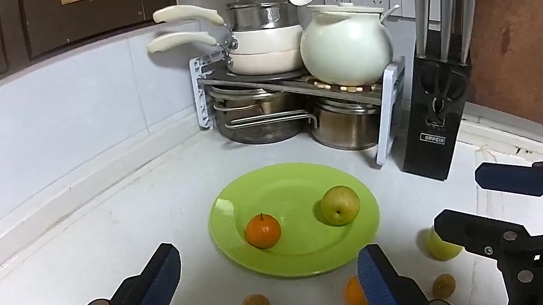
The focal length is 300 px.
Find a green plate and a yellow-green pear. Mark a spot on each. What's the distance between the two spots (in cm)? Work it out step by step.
Green plate: pixel (297, 263), depth ≈ 31.2 cm
Yellow-green pear: pixel (340, 205), depth ≈ 34.9 cm
Difference across the image ≈ 8.1 cm
Depth difference = 34.9 - 31.2 = 3.7 cm
Distance = √(difference across the image² + depth difference²) = √(8.1² + 3.7²) = 8.9 cm
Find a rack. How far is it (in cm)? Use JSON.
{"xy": [388, 113], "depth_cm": 41.1}
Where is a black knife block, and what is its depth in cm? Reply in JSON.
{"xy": [434, 133], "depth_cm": 41.3}
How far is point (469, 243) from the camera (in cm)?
12.0
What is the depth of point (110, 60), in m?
0.446
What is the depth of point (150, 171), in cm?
52.9
